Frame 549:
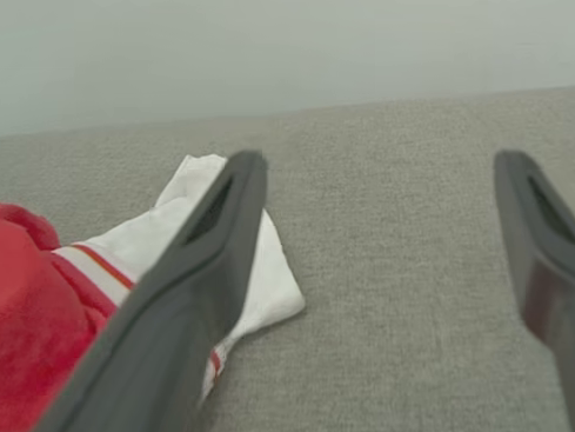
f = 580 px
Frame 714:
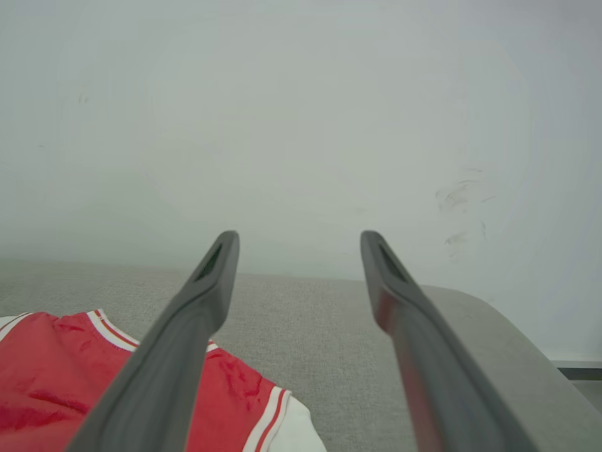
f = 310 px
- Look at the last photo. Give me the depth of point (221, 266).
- 0.092 metres.
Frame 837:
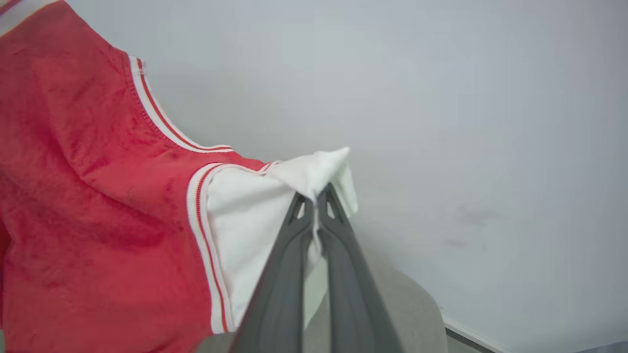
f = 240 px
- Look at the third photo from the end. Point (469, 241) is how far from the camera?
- 0.262 metres.
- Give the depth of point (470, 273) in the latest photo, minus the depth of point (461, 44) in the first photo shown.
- 0.083 metres.
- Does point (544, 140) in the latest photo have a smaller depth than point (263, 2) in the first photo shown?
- Yes.
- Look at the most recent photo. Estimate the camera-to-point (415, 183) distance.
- 0.530 metres.
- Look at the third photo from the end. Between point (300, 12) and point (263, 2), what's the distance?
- 0.037 metres.
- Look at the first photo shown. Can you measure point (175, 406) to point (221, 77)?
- 0.565 metres.
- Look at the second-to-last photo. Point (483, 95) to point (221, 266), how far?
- 0.636 metres.
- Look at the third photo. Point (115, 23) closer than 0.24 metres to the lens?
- No.
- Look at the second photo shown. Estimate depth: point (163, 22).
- 0.522 metres.
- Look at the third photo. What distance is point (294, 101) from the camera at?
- 0.507 metres.
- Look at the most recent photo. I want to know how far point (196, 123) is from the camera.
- 0.618 metres.
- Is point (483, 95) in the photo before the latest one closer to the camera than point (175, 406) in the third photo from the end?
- No.
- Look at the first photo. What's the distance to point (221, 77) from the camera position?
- 0.612 metres.
